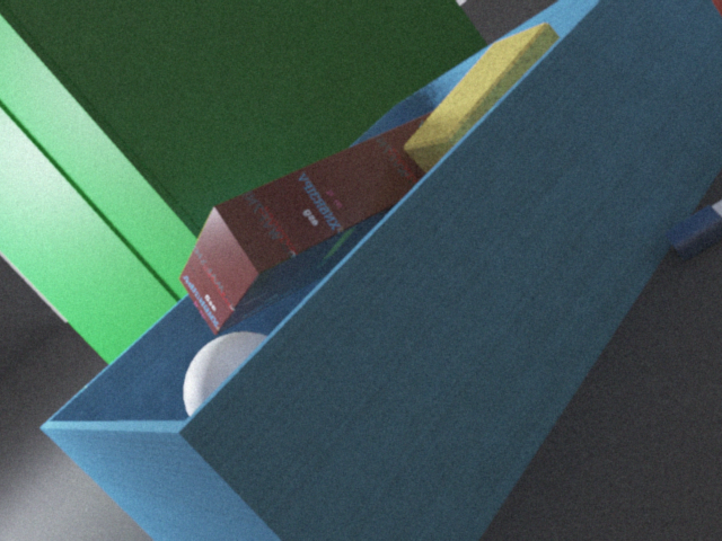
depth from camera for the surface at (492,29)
approximately 2046 mm
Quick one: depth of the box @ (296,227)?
approximately 454 mm
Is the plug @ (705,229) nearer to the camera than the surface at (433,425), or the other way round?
the surface at (433,425)
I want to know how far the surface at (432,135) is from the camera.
approximately 465 mm
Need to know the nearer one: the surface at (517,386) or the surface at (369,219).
the surface at (517,386)
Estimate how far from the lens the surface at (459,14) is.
approximately 871 mm
